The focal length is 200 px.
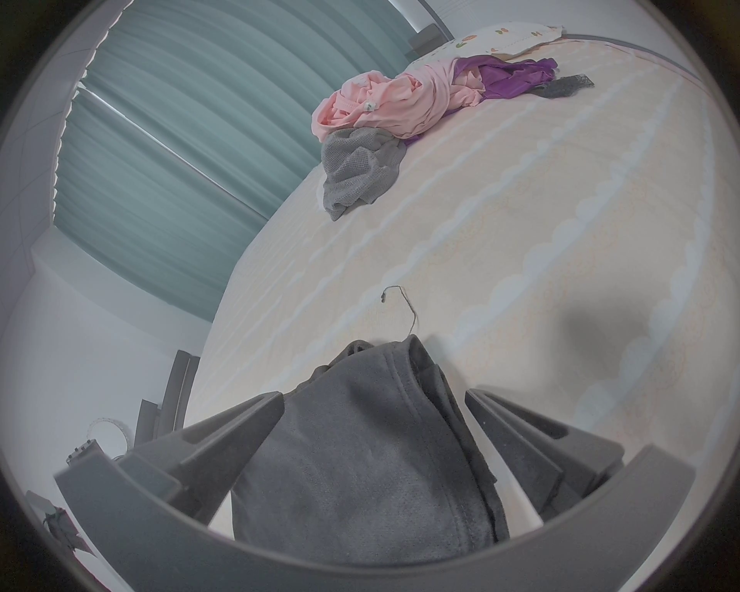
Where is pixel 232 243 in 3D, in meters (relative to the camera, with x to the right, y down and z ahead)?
(-1.164, -0.451, 1.456)

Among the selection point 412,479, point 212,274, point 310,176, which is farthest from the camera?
point 212,274

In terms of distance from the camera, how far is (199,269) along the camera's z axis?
1.540 metres

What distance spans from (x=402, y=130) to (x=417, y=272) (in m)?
0.277

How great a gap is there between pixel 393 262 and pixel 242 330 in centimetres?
40.4

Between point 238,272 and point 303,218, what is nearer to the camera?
point 303,218

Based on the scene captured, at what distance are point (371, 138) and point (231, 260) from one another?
181.5 cm

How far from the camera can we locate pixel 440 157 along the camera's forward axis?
8.49 inches

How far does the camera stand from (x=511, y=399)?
3.14 inches

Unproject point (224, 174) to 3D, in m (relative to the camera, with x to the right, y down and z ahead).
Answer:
(-1.011, -0.851, 1.062)

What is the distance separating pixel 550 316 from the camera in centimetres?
8.3

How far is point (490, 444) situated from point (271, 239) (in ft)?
2.539

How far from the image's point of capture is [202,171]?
38.93 inches

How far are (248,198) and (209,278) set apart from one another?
0.966m

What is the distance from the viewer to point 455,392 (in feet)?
0.328

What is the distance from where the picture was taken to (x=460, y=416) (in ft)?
0.300

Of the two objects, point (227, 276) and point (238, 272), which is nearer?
point (238, 272)

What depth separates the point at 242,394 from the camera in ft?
0.894

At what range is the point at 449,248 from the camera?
146 mm

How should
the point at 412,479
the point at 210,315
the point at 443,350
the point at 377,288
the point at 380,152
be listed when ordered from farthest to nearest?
the point at 210,315 → the point at 380,152 → the point at 377,288 → the point at 443,350 → the point at 412,479

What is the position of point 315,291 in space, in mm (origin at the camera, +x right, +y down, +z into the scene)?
(-70, -6, 252)

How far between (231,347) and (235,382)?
14.7 cm
